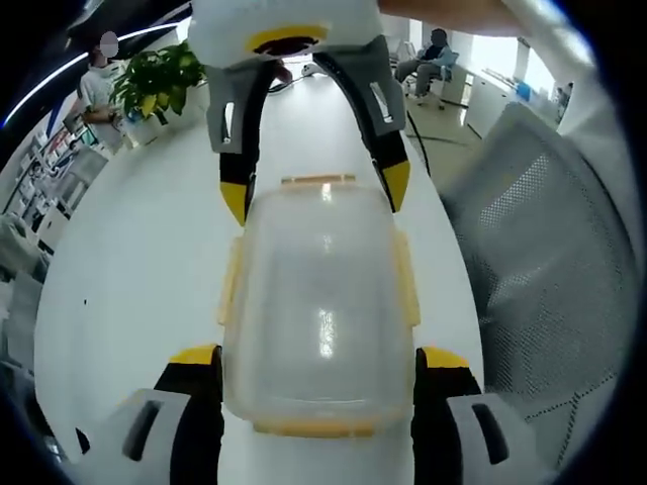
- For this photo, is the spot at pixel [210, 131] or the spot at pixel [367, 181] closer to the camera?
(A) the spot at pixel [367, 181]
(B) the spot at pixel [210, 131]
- (B) the spot at pixel [210, 131]
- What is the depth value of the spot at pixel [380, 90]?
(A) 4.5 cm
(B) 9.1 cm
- (B) 9.1 cm
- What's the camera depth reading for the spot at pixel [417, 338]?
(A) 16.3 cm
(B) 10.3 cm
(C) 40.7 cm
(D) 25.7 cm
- (A) 16.3 cm
